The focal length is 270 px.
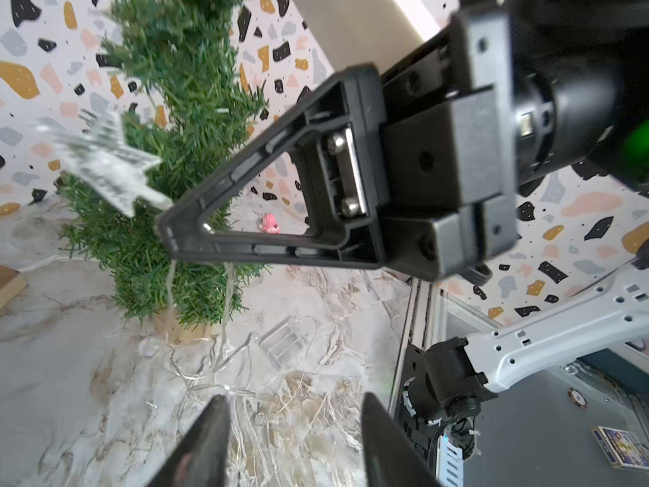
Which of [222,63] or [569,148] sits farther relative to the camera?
[222,63]

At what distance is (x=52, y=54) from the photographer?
1.348 ft

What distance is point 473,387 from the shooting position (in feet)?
1.204

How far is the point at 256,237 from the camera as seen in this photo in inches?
3.67

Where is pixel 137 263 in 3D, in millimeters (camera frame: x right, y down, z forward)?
(-164, 17, 222)

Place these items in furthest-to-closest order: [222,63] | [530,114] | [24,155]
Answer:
1. [24,155]
2. [222,63]
3. [530,114]

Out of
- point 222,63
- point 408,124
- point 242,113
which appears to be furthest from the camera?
point 242,113

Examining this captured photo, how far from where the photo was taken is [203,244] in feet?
0.291

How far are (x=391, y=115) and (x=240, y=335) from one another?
42.3 cm

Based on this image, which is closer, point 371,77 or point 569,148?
point 371,77

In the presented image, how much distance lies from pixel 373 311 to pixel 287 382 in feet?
0.802

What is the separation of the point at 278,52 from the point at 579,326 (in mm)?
662

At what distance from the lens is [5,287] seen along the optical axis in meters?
0.326

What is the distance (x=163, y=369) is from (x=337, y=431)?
267mm

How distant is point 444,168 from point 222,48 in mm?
185

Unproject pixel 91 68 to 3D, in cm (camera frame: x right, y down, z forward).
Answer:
(-43.1, -30.2, 47.0)

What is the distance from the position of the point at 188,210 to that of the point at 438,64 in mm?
83

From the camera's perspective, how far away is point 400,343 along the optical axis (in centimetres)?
55.7

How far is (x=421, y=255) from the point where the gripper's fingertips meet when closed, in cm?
6.4

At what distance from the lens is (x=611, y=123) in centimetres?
12.0

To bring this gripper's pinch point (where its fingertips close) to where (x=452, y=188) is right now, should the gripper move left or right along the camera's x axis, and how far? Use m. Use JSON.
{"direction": "right", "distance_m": 0.045}

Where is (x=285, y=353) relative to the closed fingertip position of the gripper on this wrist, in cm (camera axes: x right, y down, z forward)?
(-5.7, 12.1, 35.7)

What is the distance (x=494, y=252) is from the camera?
8.4 cm

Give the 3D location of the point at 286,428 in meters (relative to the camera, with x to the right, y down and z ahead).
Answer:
(-0.055, 0.246, 0.376)

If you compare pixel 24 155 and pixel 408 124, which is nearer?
pixel 408 124

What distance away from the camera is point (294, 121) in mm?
86

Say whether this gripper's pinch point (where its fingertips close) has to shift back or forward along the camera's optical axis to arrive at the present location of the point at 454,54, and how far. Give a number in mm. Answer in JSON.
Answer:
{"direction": "back", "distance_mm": 18}
